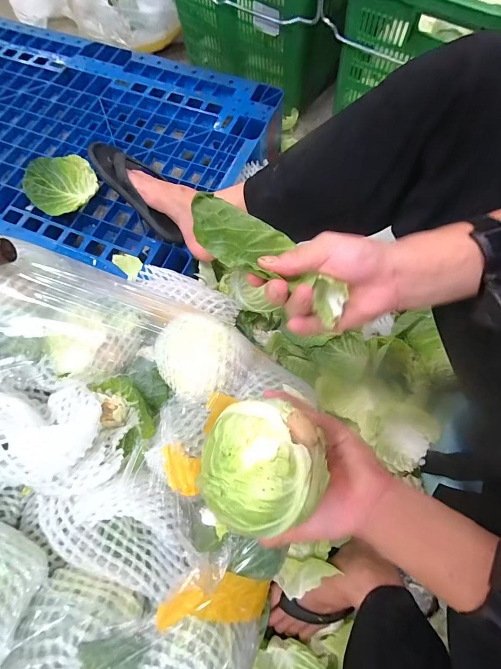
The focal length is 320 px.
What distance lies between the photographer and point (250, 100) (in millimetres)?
769

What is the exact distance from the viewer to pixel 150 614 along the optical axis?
0.368 meters

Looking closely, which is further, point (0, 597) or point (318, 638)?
point (318, 638)

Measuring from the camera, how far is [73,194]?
2.297 feet

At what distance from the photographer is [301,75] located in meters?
0.849

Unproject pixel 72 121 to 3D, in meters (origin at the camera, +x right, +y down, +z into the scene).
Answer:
(-0.434, -0.520, 0.792)

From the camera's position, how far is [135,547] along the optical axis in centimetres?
38.5

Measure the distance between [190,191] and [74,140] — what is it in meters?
0.442

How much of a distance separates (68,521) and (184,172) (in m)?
0.691

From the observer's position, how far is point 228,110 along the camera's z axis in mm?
769

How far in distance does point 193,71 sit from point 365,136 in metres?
0.674

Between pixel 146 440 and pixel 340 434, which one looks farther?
pixel 146 440

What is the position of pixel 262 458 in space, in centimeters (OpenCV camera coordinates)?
(0.9, 9.7, 25.3)

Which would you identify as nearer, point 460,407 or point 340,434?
point 340,434

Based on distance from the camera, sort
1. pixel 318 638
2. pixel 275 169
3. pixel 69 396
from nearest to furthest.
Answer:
1. pixel 69 396
2. pixel 275 169
3. pixel 318 638

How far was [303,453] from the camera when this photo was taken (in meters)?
0.259

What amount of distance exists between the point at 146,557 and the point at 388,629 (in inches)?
13.40

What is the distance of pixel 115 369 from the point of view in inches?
18.92

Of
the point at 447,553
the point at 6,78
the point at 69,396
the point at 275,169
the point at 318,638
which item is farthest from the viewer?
the point at 6,78

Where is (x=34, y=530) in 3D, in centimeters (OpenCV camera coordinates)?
(-26.5, 24.0, 39.7)

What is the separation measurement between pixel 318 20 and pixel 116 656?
42.35 inches

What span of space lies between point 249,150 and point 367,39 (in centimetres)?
31.1

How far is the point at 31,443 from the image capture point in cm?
36.0
